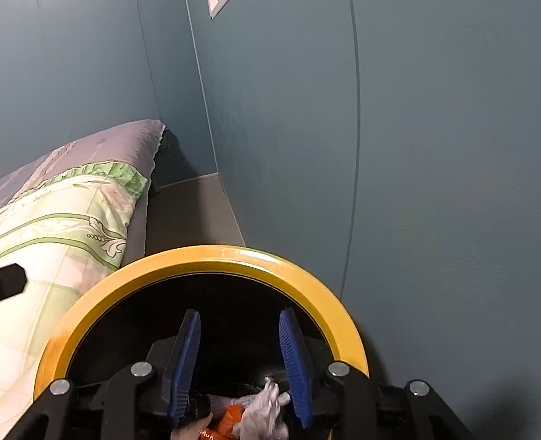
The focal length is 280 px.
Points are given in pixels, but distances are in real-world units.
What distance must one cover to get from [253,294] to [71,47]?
67.23 inches

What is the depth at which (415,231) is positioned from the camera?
0.552 feet

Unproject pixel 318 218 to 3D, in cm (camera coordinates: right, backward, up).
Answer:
(5.9, -33.8, 0.3)

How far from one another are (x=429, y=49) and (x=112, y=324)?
342 mm

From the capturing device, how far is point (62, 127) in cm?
125.7

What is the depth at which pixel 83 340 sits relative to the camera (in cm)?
20.2

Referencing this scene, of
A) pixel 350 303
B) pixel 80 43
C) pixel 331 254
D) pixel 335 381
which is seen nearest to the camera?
pixel 335 381

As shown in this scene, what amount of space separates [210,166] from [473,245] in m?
1.719

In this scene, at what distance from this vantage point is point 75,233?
0.397 meters

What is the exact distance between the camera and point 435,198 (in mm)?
143

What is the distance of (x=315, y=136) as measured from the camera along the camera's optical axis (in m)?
0.285

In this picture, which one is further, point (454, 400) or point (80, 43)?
point (80, 43)

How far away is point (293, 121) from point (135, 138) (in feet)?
3.152

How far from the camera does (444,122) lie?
0.394 ft

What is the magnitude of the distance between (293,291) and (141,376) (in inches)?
7.17

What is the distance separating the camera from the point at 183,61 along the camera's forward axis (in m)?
1.328

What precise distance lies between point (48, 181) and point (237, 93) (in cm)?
68.9

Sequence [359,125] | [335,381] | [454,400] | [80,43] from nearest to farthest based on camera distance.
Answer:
1. [335,381]
2. [454,400]
3. [359,125]
4. [80,43]

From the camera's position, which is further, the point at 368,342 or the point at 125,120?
the point at 125,120

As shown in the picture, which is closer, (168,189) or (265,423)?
(265,423)

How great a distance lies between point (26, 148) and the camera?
120.6cm

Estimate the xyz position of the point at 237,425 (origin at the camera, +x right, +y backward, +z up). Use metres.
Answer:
(-0.034, -0.271, -0.252)

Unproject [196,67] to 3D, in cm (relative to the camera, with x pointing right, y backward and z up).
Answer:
(-39.6, -137.2, 87.9)
